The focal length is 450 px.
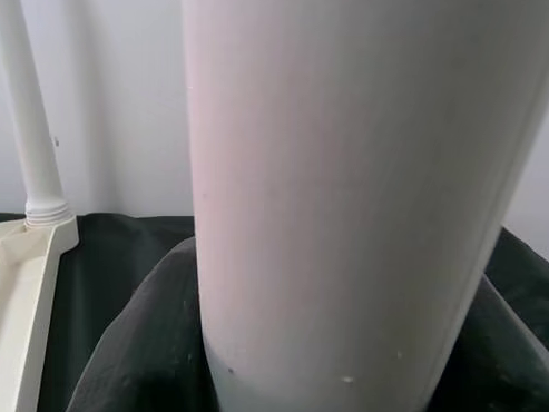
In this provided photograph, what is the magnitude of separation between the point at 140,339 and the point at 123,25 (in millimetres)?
520

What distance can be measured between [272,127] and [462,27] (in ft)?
0.075

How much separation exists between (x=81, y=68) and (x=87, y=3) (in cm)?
7.1

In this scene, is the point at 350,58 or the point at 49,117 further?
the point at 49,117

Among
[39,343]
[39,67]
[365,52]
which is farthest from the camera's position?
[39,67]

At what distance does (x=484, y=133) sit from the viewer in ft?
0.176

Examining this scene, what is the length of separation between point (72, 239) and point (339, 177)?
549 mm

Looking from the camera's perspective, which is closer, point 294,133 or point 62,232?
point 294,133

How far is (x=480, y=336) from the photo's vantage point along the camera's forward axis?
61 millimetres

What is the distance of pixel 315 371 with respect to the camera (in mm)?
55

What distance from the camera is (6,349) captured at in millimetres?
409

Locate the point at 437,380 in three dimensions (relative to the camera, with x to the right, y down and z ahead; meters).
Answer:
(0.022, 0.024, 0.063)

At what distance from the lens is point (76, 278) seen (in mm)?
501

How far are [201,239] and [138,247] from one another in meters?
0.515

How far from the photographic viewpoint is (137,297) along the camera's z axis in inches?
2.55

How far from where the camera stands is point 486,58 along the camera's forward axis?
0.049 metres

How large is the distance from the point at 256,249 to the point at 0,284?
0.517 metres

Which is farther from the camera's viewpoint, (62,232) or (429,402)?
(62,232)

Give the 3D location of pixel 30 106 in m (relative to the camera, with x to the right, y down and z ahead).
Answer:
(-0.262, -0.107, 0.476)

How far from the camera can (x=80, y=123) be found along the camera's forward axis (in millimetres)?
529

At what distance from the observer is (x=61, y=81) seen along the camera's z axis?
520mm

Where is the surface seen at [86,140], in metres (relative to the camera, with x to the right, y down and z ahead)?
(-0.226, -0.078, 0.533)

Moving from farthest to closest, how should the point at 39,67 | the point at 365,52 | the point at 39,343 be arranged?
the point at 39,67 > the point at 39,343 > the point at 365,52
